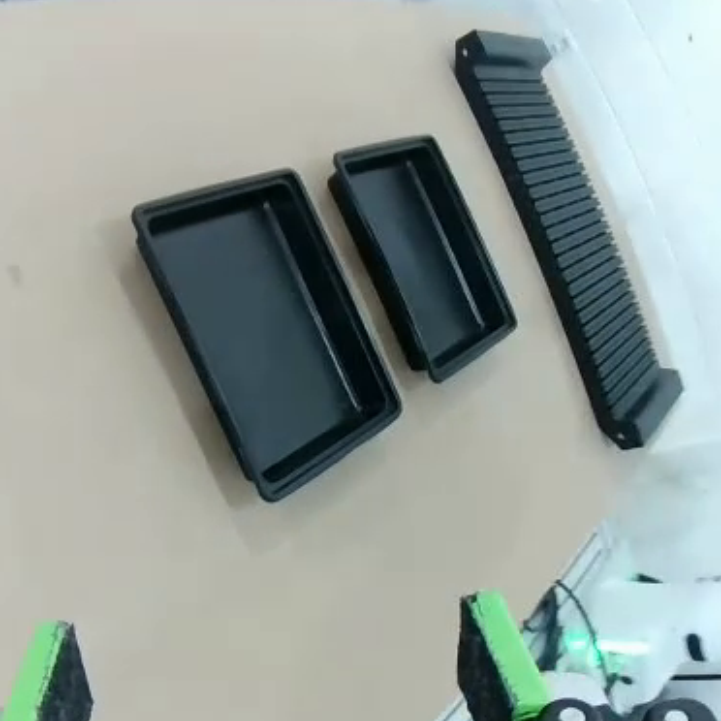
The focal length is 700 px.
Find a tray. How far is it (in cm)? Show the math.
Pixel: (237, 254)
Edges: (208, 189), (334, 462)
Size in pixels = √((334 - 208)² + (462 - 189)²) = 301 px
Physical size ≈ 18.8 cm
Distance = focal length × physical size / size in pixels = 700 × 18.8 / 301 = 43.7 cm
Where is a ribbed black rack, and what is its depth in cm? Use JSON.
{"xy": [632, 392], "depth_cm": 73.4}
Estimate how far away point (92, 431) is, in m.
0.374
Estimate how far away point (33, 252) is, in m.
0.369
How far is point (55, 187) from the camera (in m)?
0.384
